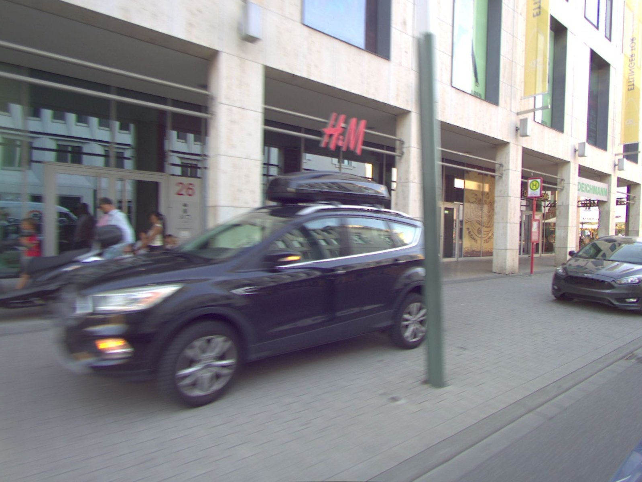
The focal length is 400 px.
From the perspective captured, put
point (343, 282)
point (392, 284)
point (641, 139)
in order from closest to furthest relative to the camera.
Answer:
point (343, 282), point (392, 284), point (641, 139)

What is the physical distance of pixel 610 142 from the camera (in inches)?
719

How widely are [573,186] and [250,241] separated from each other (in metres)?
16.3

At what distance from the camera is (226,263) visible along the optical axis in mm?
3453

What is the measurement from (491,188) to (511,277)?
7607 millimetres

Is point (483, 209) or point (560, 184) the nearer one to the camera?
point (560, 184)

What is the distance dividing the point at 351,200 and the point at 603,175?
19736 millimetres

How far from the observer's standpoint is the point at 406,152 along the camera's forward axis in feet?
32.8

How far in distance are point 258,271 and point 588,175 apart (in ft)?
60.7

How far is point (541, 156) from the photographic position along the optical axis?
1539 centimetres

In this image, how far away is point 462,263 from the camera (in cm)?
1518

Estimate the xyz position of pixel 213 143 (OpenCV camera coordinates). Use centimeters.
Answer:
(-192, -167, 718)

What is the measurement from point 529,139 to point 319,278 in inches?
494

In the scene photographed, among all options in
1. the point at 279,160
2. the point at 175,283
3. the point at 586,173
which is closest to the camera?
the point at 175,283

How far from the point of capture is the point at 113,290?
313cm

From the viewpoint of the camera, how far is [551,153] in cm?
1493

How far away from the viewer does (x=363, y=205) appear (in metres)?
4.72

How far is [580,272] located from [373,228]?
515cm

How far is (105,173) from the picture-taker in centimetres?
890

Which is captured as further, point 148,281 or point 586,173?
point 586,173

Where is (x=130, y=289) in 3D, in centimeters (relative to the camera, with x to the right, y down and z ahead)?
(-145, 36, 311)

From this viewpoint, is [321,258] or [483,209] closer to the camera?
[321,258]

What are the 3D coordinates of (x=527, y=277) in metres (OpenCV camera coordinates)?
(6.28, 1.06, 11.87)
